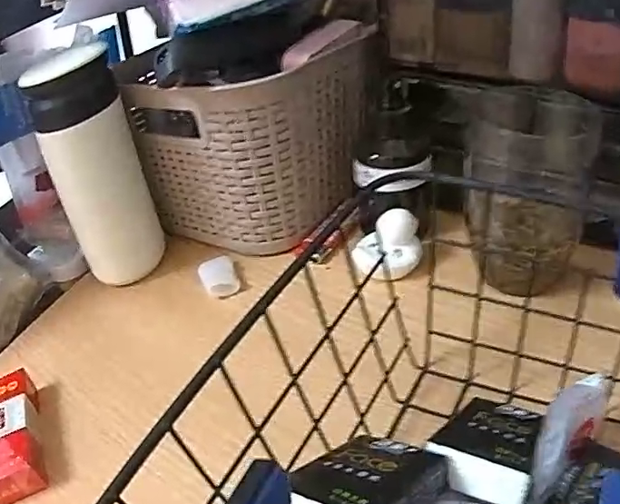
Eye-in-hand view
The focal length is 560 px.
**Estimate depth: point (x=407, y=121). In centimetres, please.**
Roughly 37.4 centimetres.

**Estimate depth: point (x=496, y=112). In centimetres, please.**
Roughly 32.4 centimetres.

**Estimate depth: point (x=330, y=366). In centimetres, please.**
Roughly 32.6 centimetres.

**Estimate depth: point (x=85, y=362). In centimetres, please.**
Roughly 36.6 centimetres.

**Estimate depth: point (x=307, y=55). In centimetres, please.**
Roughly 35.8 centimetres.

